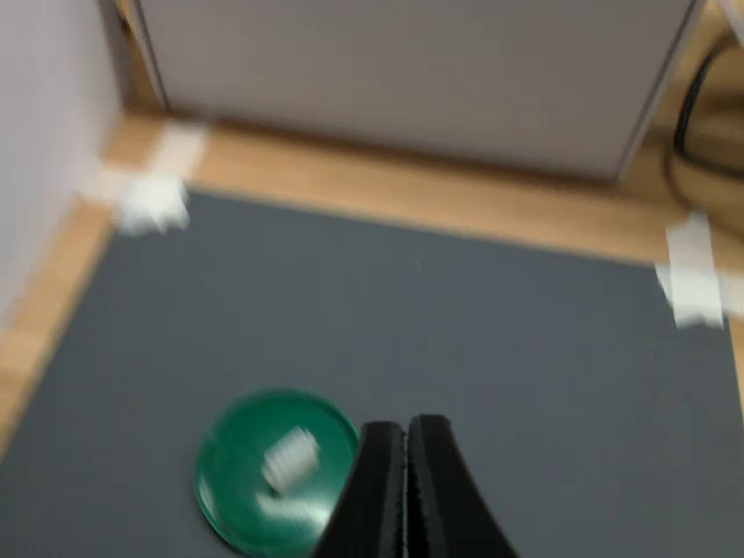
Input: How much jaw opening does the white terminal require?
Output: 0.033 m
